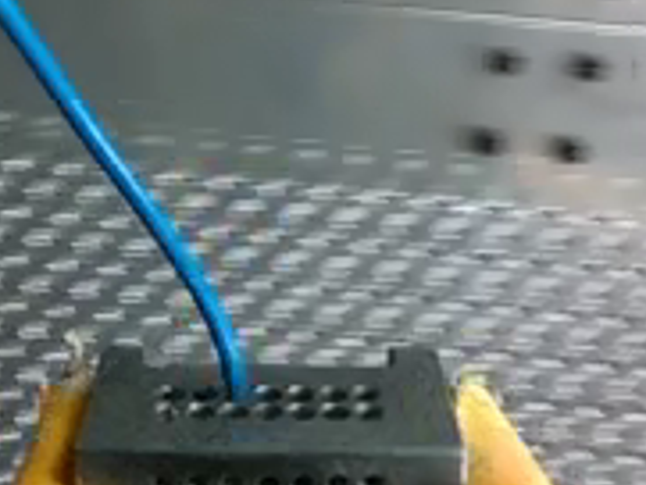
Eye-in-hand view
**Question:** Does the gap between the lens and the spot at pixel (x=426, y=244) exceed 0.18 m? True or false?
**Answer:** True

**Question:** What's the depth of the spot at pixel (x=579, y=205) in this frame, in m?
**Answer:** 0.418 m

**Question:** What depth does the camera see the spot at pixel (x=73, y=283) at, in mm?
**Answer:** 429 mm

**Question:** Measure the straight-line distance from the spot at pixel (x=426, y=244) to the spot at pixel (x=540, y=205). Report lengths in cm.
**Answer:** 4.5 cm

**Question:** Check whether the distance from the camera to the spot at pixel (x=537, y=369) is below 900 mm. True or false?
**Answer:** True

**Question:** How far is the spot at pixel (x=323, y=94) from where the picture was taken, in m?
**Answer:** 0.404 m

